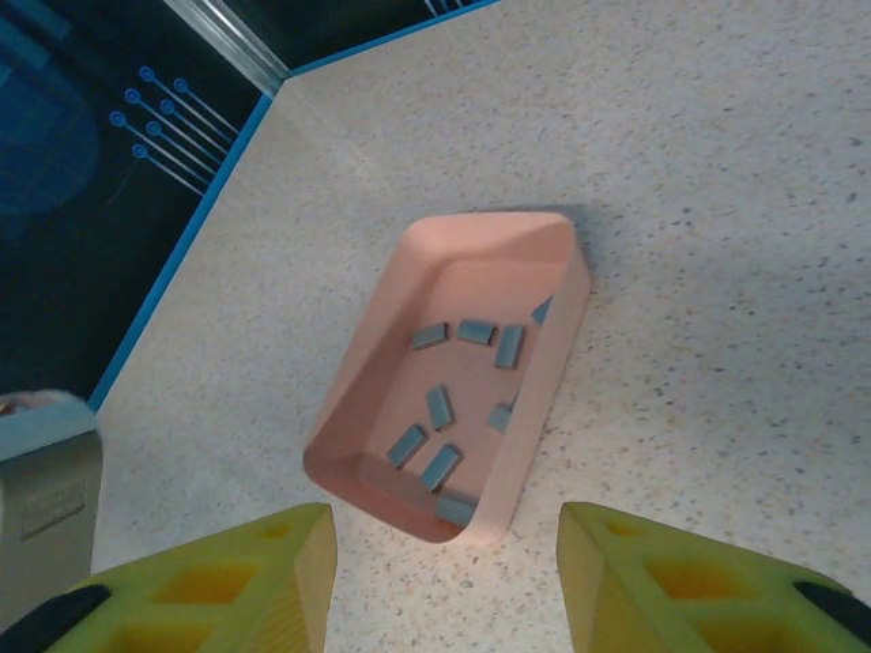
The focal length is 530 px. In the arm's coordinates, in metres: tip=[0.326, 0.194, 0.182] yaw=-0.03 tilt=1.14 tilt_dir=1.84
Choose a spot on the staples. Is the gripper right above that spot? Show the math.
Staples: pixel (438, 406)
Going straight down, the gripper lands at: (679, 617)
Gap right in the image ≈ -0.109 m
Gap up in the image ≈ 0.120 m
Image right, in the arm's axes = (cos(yaw), sin(yaw)) = (cos(-0.03), sin(-0.03)) = (1.000, -0.030)
Image up, in the arm's axes = (-sin(yaw), cos(yaw)) = (0.030, 1.000)
Move = gap right × image right + gap up × image up = -0.109 × (1.000, -0.030) + 0.120 × (0.030, 1.000) = (-0.105, 0.123) m
New position = tip + move = (0.326, 0.194) + (-0.105, 0.123) = (0.221, 0.317) m
Length of the move = √((-0.105)² + 0.123²) = 0.162 m
Lined up (within 0.02 m)? 0.162 ≥ 0.02, so no
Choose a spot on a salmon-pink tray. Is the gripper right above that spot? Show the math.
Salmon-pink tray: pixel (365, 357)
Going straight down, the gripper lands at: (679, 617)
Gap right in the image ≈ -0.149 m
Gap up in the image ≈ 0.155 m
Image right, in the arm's axes = (cos(yaw), sin(yaw)) = (cos(-0.03), sin(-0.03)) = (1.000, -0.030)
Image up, in the arm's axes = (-sin(yaw), cos(yaw)) = (0.030, 1.000)
Move = gap right × image right + gap up × image up = -0.149 × (1.000, -0.030) + 0.155 × (0.030, 1.000) = (-0.144, 0.159) m
New position = tip + move = (0.326, 0.194) + (-0.144, 0.159) = (0.182, 0.353) m
Length of the move = √((-0.144)² + 0.159²) = 0.215 m
Lined up (within 0.02 m)? 0.215 ≥ 0.02, so no
